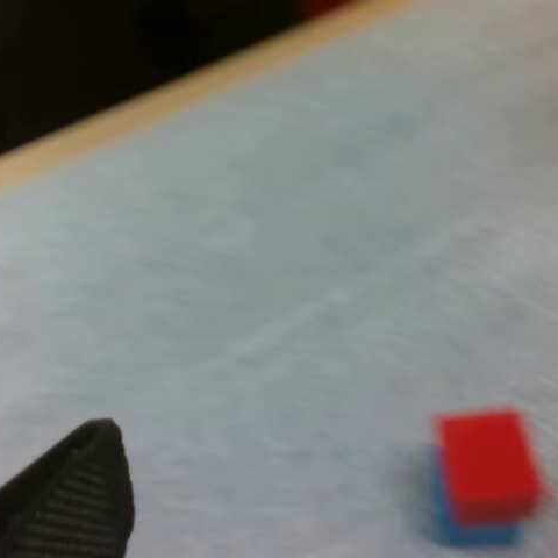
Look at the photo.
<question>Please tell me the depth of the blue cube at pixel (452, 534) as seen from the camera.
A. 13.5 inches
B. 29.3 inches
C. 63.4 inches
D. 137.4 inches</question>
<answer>A</answer>
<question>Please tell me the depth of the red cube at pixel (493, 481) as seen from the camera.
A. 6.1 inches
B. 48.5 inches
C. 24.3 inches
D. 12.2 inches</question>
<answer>D</answer>
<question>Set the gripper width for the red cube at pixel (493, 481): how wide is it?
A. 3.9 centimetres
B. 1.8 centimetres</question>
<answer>A</answer>
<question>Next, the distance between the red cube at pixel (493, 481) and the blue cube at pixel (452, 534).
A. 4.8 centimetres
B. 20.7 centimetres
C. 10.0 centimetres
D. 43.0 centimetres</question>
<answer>A</answer>
